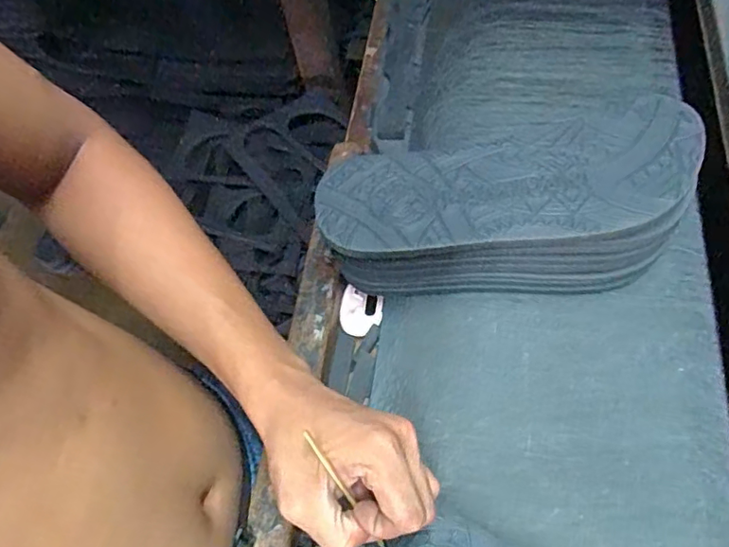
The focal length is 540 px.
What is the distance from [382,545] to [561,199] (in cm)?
27.3

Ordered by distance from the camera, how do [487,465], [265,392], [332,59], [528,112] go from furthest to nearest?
[332,59] > [528,112] > [487,465] > [265,392]

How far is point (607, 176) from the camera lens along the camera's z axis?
393 millimetres

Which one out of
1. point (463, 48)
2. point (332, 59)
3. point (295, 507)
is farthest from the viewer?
point (332, 59)

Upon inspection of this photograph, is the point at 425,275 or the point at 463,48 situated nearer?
the point at 425,275

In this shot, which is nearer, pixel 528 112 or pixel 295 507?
pixel 295 507

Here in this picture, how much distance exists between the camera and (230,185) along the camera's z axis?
1307 millimetres

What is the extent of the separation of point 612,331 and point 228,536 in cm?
32.8

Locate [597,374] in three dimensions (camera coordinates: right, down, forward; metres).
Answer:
(0.188, 0.080, 0.407)

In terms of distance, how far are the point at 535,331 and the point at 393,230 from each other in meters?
0.148

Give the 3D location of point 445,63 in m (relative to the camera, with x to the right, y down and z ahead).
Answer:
(0.094, -0.233, 0.621)

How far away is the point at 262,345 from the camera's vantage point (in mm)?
364

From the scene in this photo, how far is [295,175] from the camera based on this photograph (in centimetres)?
128.5

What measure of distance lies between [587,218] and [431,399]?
182mm

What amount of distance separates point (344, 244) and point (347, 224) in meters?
0.017

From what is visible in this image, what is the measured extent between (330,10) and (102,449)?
3.607 ft

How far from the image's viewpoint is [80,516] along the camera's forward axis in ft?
0.891

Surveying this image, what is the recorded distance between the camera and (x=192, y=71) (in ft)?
4.829

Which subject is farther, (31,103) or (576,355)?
(576,355)

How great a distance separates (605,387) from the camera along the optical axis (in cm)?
40.0

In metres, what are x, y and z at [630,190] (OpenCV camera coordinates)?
(0.197, -0.062, 0.382)

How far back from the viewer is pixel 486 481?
37.9cm

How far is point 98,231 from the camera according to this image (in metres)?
0.381
